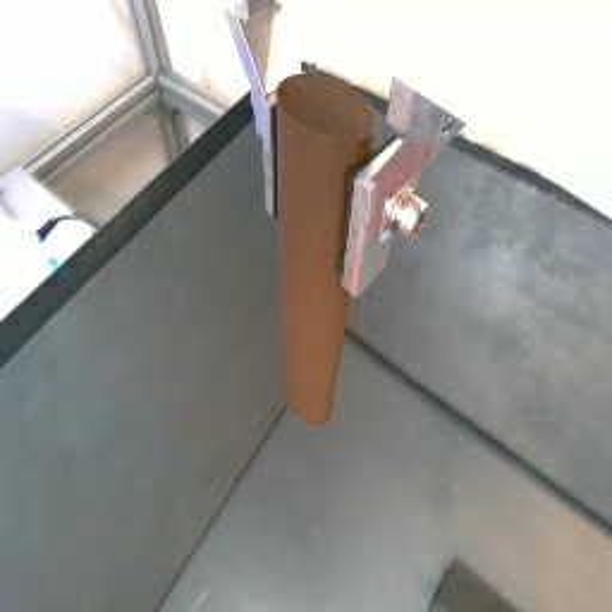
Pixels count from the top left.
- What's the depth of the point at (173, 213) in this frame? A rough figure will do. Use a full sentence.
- The estimated depth of the point at (173, 213) from the camera is 36 centimeters.
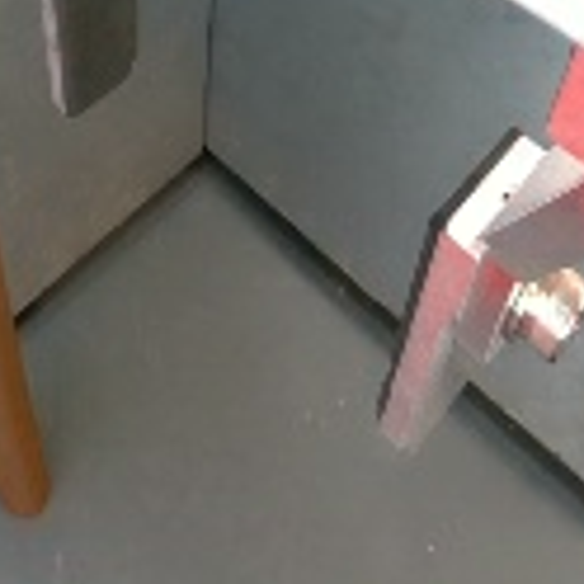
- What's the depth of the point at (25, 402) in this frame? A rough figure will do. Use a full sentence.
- The estimated depth of the point at (25, 402) from the camera is 26 centimeters.
